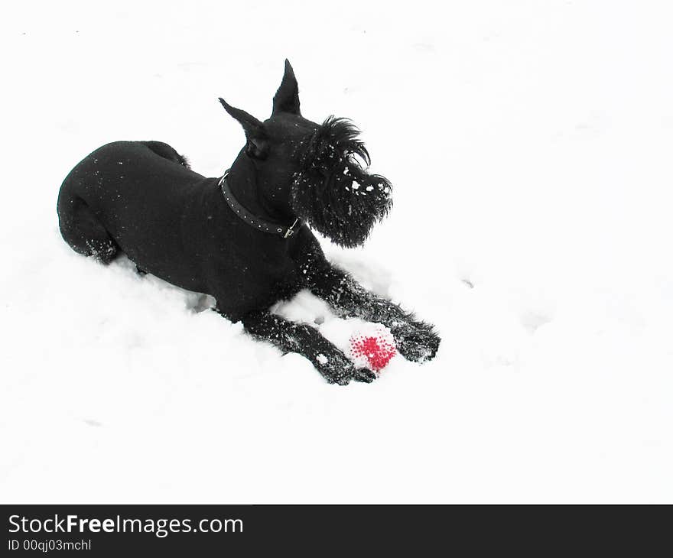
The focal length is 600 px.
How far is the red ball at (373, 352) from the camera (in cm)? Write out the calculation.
Edge pixels: (350, 351), (396, 351)
Physical span ≈ 23.8 cm
Span in the image = 396 − 350 = 46 px
Depth = focal length × physical span ÷ span in the image = 600 × 23.8 ÷ 46 = 310.4 cm
